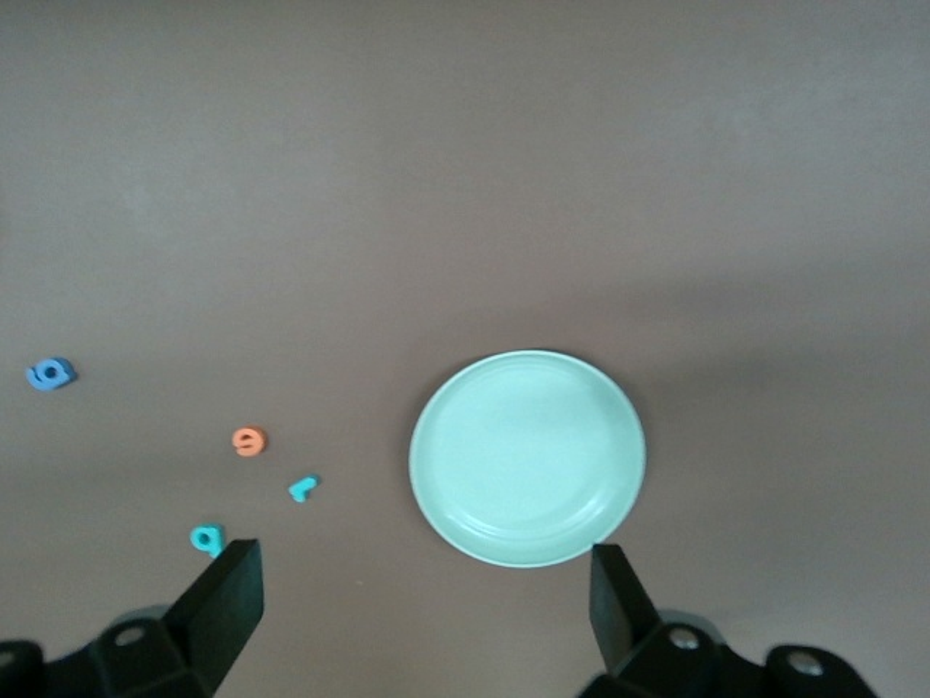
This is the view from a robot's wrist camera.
### Are my fingertips within 20 inches of the green plate near column 528, row 455? Answer yes or no.
yes

